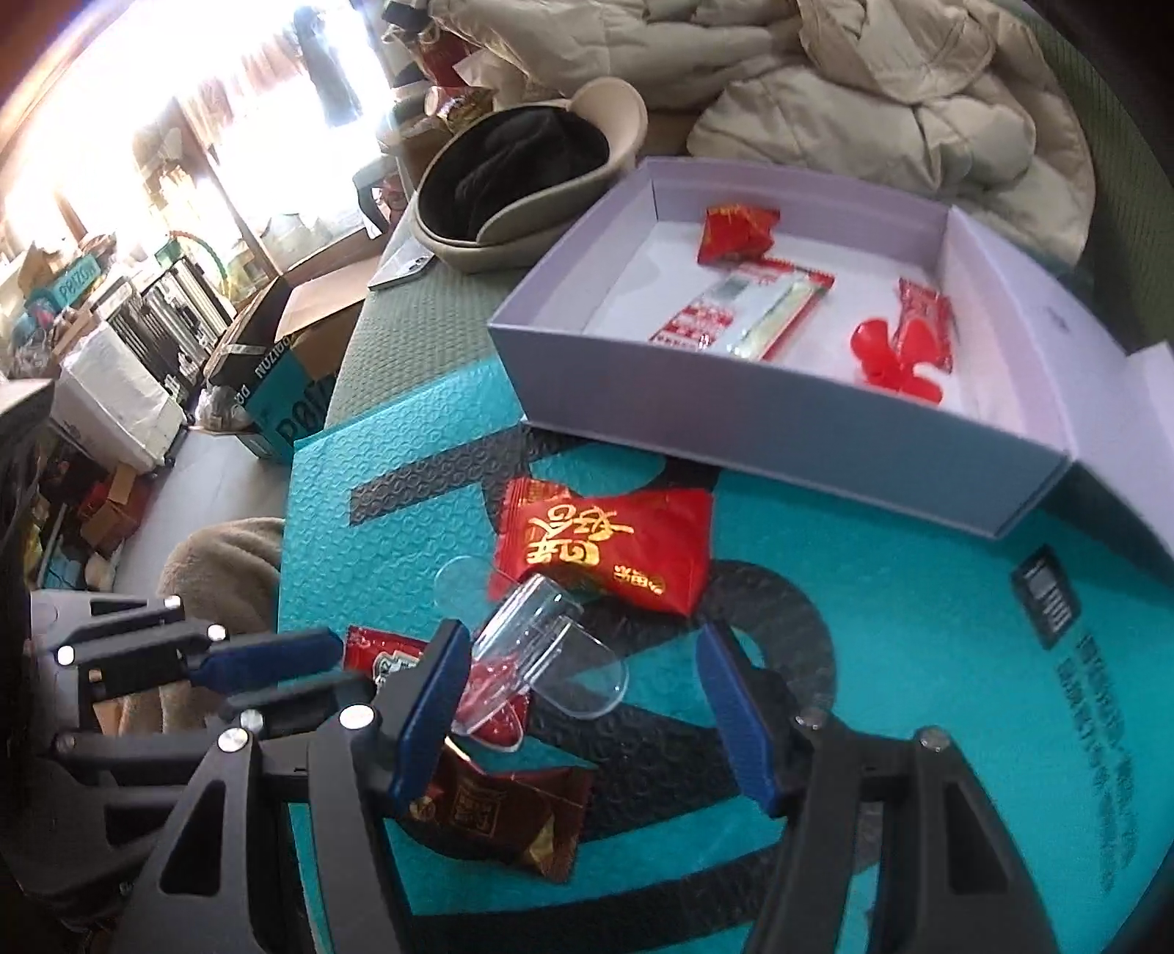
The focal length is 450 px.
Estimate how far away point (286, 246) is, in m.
1.798
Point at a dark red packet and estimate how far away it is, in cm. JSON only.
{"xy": [500, 815], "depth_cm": 11.4}
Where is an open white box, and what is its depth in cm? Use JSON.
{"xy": [771, 434], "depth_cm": 14.4}
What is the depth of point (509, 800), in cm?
11.6
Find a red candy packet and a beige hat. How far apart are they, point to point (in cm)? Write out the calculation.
Red candy packet: at (606, 547), depth ≈ 14.7 cm
Beige hat: at (522, 177), depth ≈ 29.1 cm
Offset in the image plane ≈ 28.7 cm
Depth offset = 29.1 − 14.7 = 14.4 cm
Total distance = √(offset in the image plane² + depth offset²) = √(28.7² + 14.4²) = 32.1 cm
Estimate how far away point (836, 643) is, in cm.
12.8
